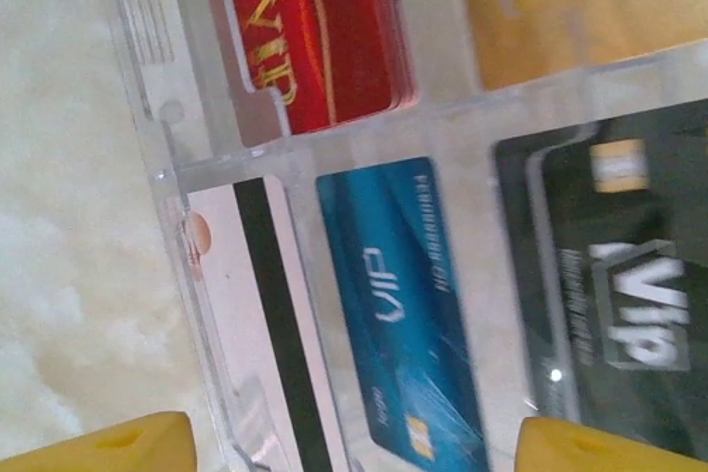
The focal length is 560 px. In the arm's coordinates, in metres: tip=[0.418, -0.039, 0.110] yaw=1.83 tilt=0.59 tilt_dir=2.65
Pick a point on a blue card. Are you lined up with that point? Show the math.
Blue card: pixel (386, 236)
Going straight down, the gripper lands at: (261, 360)
Error right in the image ≈ 0.026 m
Error up in the image ≈ 0.033 m
Image right, in the arm's axes = (cos(yaw), sin(yaw)) = (cos(1.83), sin(1.83)) = (-0.256, 0.967)
Image up, in the arm's axes = (-sin(yaw), cos(yaw)) = (-0.967, -0.256)
Move = error right * image right + error up * image up = 0.026 * (-0.256, 0.967) + 0.033 * (-0.967, -0.256) = (-0.039, 0.017) m
Target = tip + move = (0.418, -0.039) + (-0.039, 0.017) = (0.379, -0.022) m
Distance to move = sqrt((-0.039)^2 + 0.017^2) = 0.043 m
Lined up (within 0.02 m)? 0.043 >= 0.02, so no
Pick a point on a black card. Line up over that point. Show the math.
Black card: pixel (636, 216)
Going straight down, the gripper lands at: (261, 360)
Error right in the image ≈ 0.063 m
Error up in the image ≈ 0.039 m
Image right, in the arm's axes = (cos(yaw), sin(yaw)) = (cos(1.83), sin(1.83)) = (-0.256, 0.967)
Image up, in the arm's axes = (-sin(yaw), cos(yaw)) = (-0.967, -0.256)
Move = error right * image right + error up * image up = 0.063 * (-0.256, 0.967) + 0.039 * (-0.967, -0.256) = (-0.054, 0.051) m
Target = tip + move = (0.418, -0.039) + (-0.054, 0.051) = (0.364, 0.012) m
Distance to move = sqrt((-0.054)^2 + 0.051^2) = 0.074 m
Lined up before the move (within 0.02 m)? 0.074 >= 0.02, so no
